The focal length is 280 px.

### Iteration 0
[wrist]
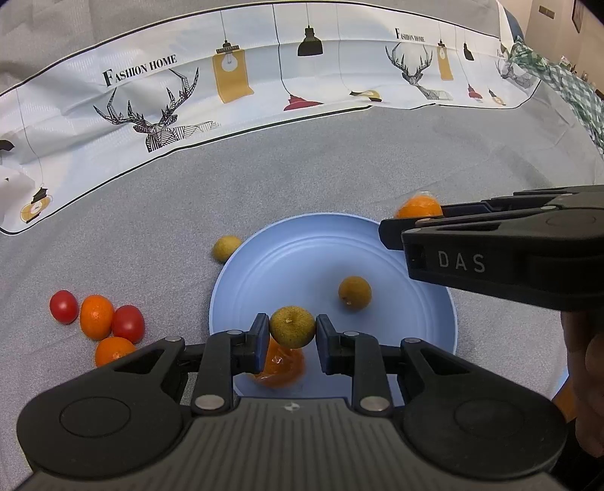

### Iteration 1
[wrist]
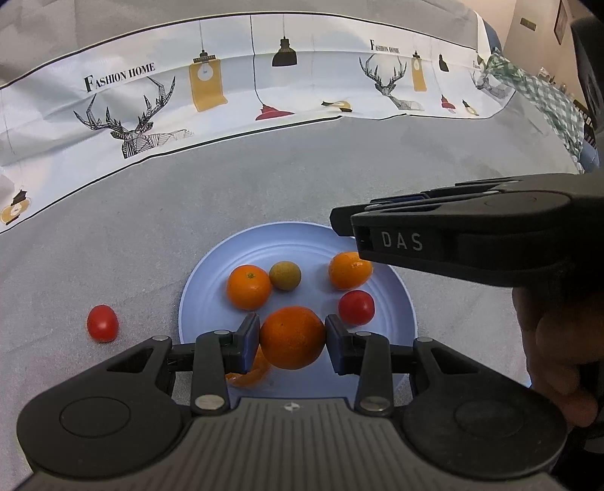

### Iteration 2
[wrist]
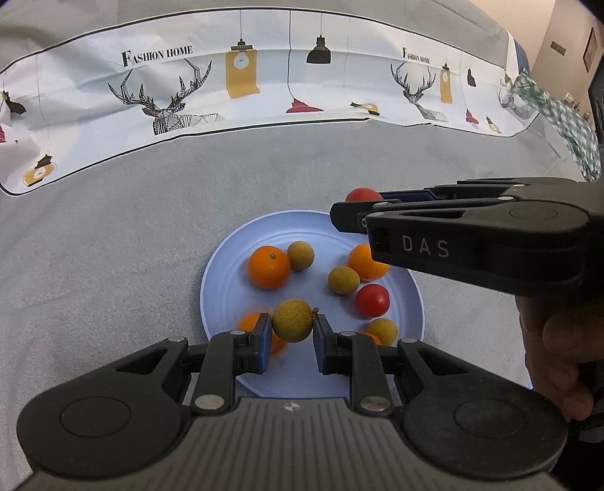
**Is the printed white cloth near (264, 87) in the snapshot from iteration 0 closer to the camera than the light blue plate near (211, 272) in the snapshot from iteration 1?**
nope

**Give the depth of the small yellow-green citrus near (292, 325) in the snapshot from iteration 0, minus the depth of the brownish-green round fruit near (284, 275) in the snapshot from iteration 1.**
-113 millimetres

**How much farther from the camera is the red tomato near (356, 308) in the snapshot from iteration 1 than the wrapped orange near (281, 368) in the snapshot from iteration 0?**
52 millimetres

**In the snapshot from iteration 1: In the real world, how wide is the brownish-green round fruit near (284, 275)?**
approx. 29 millimetres

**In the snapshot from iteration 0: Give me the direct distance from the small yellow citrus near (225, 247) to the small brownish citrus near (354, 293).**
approx. 123 millimetres

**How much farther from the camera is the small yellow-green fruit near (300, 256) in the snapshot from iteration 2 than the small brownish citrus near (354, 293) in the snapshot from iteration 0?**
40 millimetres

